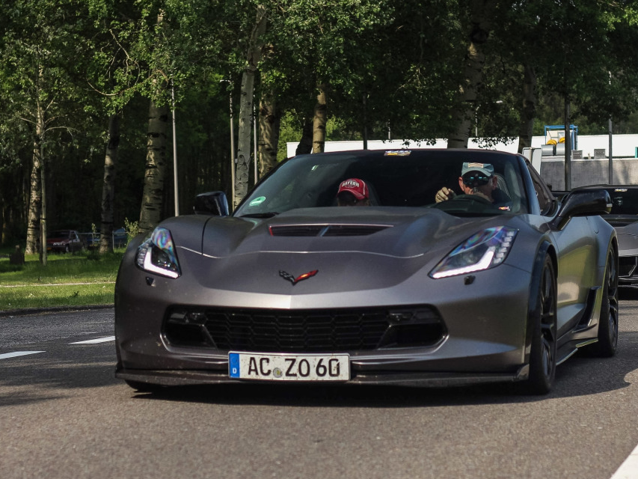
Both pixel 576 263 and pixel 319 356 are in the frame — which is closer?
pixel 319 356

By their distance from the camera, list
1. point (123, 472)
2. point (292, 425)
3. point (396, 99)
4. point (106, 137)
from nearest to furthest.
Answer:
point (123, 472), point (292, 425), point (396, 99), point (106, 137)

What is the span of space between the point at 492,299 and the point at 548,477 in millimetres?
1665

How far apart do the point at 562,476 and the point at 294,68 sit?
87.9 ft

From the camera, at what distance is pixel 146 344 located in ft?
20.7

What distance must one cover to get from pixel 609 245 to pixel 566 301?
1.79 metres

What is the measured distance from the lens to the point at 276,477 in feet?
14.8

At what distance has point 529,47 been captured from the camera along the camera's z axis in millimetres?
36346

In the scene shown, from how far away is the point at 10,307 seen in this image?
1557 cm

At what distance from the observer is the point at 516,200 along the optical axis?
7381mm

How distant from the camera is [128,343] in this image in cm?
639

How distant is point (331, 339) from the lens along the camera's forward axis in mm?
5925

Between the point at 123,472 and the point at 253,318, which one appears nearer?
the point at 123,472

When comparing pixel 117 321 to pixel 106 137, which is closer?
pixel 117 321

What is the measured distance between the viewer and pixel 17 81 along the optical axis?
3490 cm

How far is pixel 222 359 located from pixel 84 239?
217 feet

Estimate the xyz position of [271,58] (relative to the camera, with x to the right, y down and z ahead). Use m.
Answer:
(-1.08, -4.09, 28.05)

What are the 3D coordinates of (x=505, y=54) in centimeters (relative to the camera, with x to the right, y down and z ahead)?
(597, -591, 3948)

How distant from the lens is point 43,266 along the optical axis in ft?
114

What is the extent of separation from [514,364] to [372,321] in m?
0.80

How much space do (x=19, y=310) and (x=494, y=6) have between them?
24.4 meters

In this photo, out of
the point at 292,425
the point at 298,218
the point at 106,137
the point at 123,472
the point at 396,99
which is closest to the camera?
the point at 123,472

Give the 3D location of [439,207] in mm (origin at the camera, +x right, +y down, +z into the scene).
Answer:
(697, -184, 7179)
